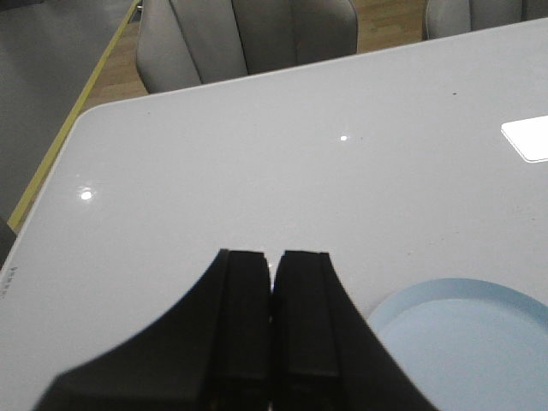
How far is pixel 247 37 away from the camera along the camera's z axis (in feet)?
3.298

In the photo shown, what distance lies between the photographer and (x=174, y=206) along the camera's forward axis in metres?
0.545

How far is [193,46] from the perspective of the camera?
968mm

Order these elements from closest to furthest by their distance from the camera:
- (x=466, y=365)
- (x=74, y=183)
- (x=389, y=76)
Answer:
1. (x=466, y=365)
2. (x=74, y=183)
3. (x=389, y=76)

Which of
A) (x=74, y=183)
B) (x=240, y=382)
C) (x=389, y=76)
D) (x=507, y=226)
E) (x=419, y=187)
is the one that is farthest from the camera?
(x=389, y=76)

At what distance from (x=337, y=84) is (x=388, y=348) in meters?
0.454

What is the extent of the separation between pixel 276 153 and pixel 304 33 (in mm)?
483

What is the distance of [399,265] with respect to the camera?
0.420 meters

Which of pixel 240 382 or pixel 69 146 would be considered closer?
pixel 240 382

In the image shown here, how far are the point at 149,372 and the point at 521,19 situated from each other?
106.8cm

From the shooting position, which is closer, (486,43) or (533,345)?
(533,345)

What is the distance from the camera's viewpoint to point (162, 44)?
2.965ft

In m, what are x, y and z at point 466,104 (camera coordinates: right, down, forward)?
(0.270, -0.116, 0.596)

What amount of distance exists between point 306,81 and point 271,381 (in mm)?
684

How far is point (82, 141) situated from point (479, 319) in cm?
62.8

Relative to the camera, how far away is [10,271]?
0.510 metres

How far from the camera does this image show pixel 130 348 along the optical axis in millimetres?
71

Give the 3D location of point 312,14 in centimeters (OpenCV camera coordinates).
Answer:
(8.2, -37.7, 92.9)

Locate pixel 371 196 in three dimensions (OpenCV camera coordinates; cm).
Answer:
(11.4, 1.2, 49.5)

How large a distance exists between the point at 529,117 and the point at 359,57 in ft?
0.985

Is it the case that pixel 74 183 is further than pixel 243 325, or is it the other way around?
pixel 74 183

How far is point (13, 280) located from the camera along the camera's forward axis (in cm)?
49.9

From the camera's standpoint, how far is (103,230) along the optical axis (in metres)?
0.534
